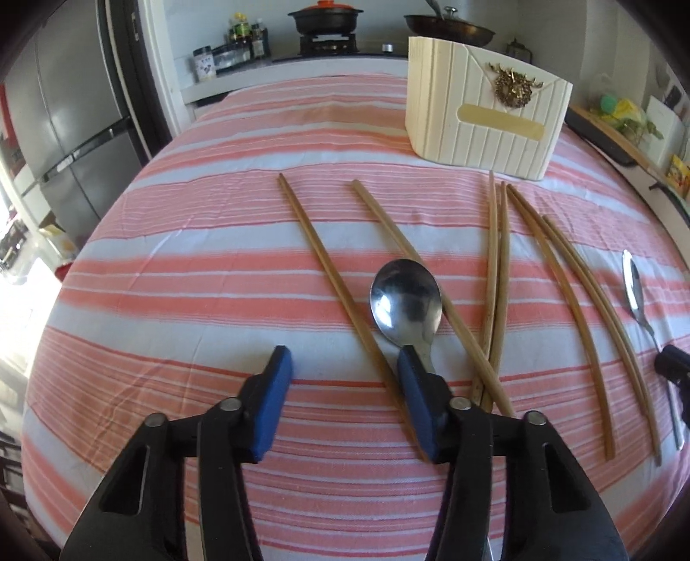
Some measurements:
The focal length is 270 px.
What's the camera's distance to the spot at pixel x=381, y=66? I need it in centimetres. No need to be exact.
48 centimetres

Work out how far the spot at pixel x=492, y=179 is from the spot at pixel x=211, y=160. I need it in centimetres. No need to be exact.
30 centimetres

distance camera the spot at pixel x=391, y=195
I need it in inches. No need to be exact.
8 inches

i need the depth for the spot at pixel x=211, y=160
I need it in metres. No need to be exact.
0.26 metres

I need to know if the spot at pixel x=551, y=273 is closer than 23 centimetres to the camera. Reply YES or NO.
YES

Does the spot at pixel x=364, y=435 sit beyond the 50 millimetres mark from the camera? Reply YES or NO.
YES

